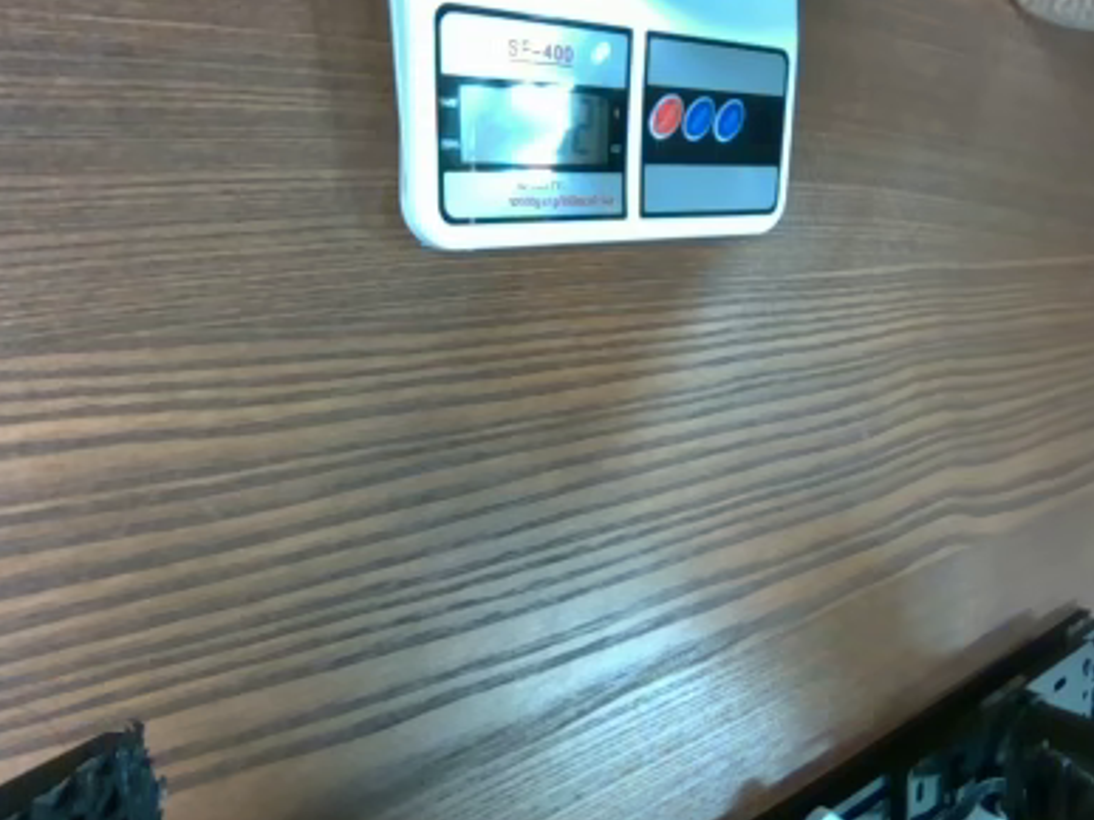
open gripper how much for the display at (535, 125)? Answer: Just about 2.1cm.
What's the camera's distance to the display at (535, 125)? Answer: Depth: 25.9cm.
